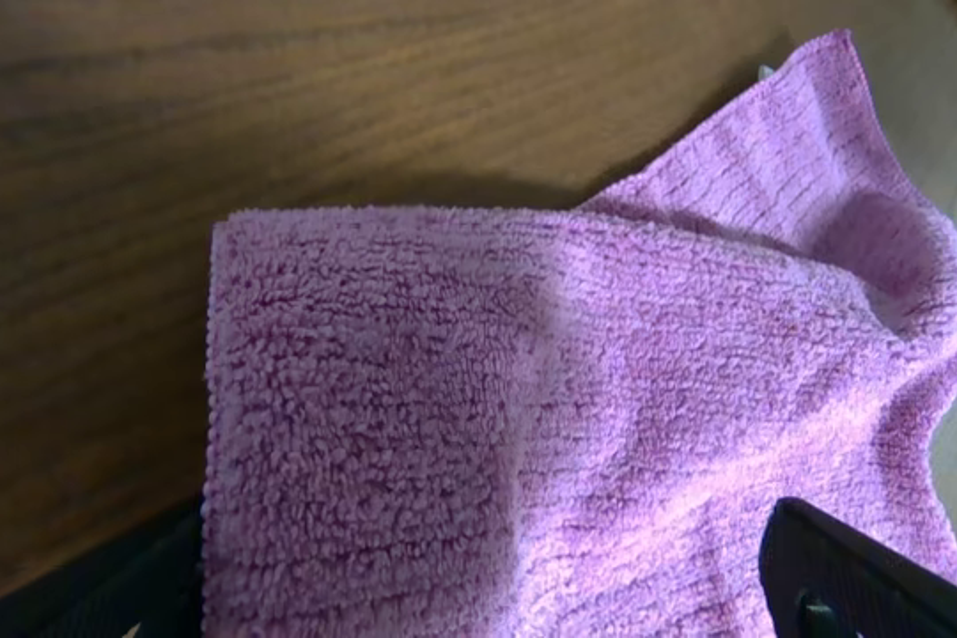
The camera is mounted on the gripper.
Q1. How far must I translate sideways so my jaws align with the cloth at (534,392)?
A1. I'd say 1.0 cm to the right.

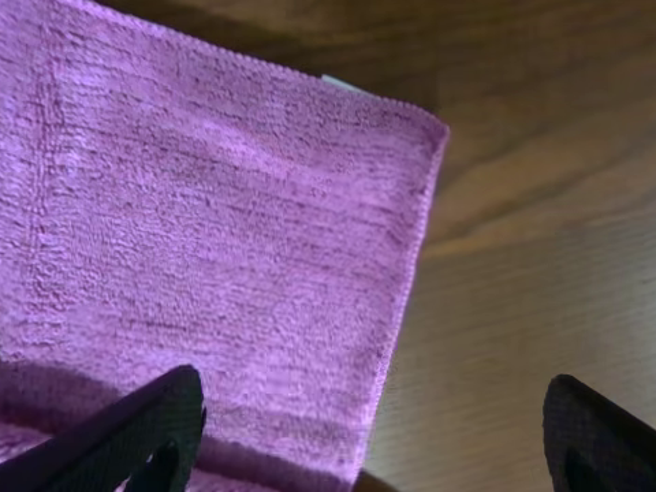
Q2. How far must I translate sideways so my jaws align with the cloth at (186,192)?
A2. I'd say 6.8 cm to the left.

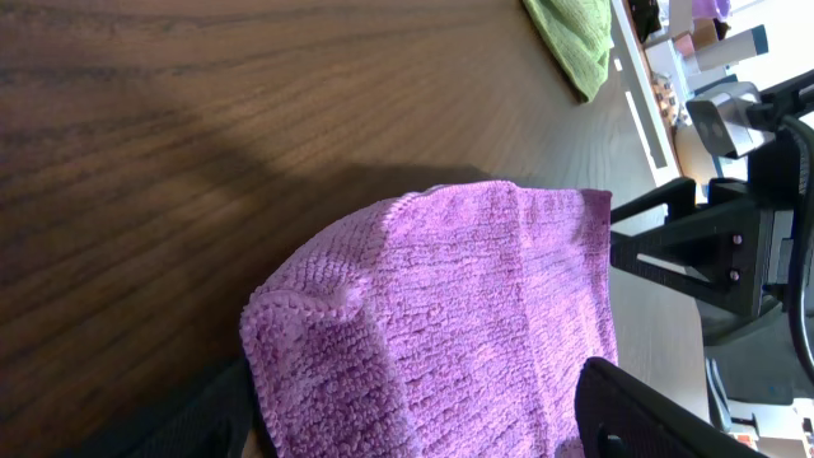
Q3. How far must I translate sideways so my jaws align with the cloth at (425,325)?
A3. I'd say 0.7 cm to the right.

